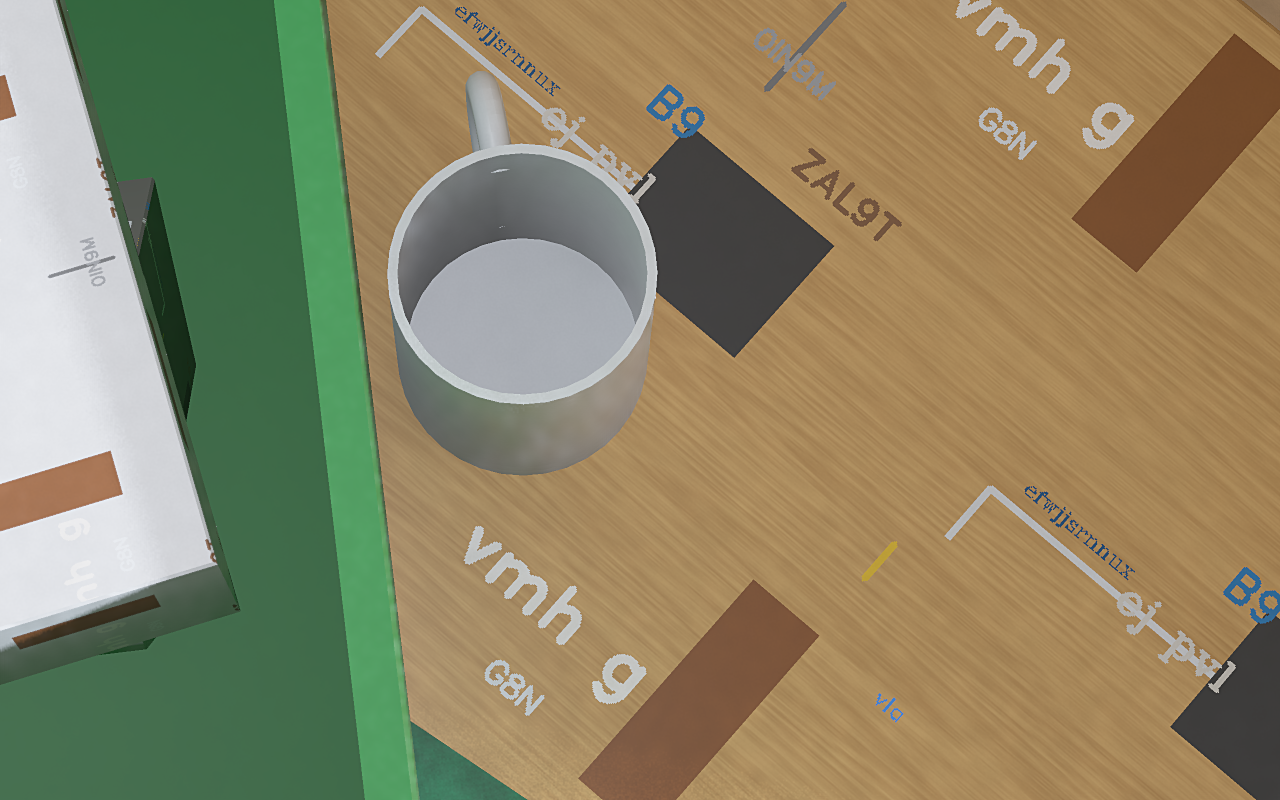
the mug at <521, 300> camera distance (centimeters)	132
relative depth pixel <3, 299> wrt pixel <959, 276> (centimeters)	-21
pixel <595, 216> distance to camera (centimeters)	127
